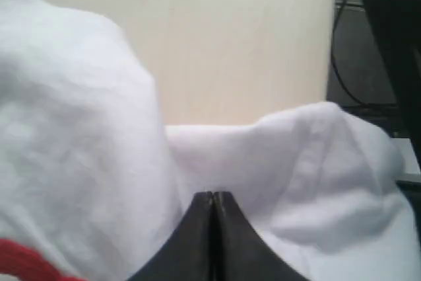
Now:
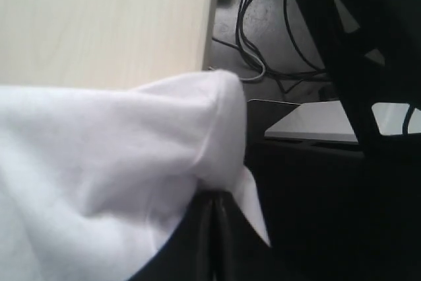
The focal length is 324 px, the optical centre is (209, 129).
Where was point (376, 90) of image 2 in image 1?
out of view
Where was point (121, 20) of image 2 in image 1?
[257, 81]
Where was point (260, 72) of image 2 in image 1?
hidden
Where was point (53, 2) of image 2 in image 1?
[204, 65]
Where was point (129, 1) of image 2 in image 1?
[264, 67]
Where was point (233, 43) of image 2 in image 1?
hidden
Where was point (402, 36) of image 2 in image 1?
out of view
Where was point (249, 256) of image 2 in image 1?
on the gripper
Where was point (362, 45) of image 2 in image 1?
out of view
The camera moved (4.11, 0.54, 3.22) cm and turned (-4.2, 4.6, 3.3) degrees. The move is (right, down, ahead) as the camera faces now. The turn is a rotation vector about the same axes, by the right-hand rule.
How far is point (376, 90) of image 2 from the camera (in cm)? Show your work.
Match in image 1: out of view, so can't triangulate
Depth by eye ≈ 20.7 cm
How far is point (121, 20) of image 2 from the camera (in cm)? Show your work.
Match in image 1: (257, 81)
Lens distortion: small
With the camera's turn undone = (257, 81) rotated by (4.2, -4.6, -3.3) degrees = (228, 55)
Shift in x = 228 − 121 = 107 px
Pixels from centre = 228 − 209 = 19 px
Depth = (focal length × move right − pixels from centre × move ahead) ÷ shift = (324 × 4.11 − 19 × 3.22) ÷ 107 = (1331.64 − 61.18) ÷ 107 = 1270.46 ÷ 107 = 11.9 cm
